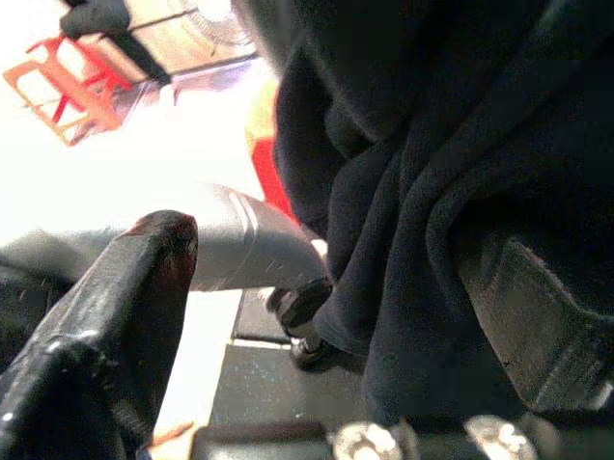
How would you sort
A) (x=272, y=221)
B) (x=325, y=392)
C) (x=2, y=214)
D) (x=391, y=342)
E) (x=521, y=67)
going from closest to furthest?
(x=521, y=67), (x=391, y=342), (x=2, y=214), (x=272, y=221), (x=325, y=392)

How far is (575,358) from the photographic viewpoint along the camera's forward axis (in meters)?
0.060

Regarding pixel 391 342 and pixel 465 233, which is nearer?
pixel 465 233

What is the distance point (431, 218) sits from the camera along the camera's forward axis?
0.085 meters

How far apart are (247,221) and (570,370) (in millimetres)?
263

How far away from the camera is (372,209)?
0.334 ft

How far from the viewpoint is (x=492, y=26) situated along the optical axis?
0.208ft

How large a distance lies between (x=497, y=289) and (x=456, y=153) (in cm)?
2.8

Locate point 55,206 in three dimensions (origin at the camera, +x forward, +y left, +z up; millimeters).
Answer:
(223, 145, 13)

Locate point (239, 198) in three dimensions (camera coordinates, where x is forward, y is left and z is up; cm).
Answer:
(31.8, 5.5, 2.6)

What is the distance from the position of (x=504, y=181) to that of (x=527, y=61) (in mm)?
22

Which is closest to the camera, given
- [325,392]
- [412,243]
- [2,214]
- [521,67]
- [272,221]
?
[521,67]

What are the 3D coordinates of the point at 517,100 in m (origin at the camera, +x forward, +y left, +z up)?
(0.067, -0.036, 0.022)

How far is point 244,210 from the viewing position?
1.023 feet

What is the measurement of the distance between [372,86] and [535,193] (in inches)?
1.58

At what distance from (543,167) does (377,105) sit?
34 millimetres

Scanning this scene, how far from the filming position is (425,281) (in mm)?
99

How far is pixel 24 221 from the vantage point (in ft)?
0.700

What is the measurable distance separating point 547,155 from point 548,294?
27mm

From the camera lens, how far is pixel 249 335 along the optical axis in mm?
873

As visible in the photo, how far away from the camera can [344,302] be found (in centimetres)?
12.8

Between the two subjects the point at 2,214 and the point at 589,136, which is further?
the point at 2,214

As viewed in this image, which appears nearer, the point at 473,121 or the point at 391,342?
the point at 473,121
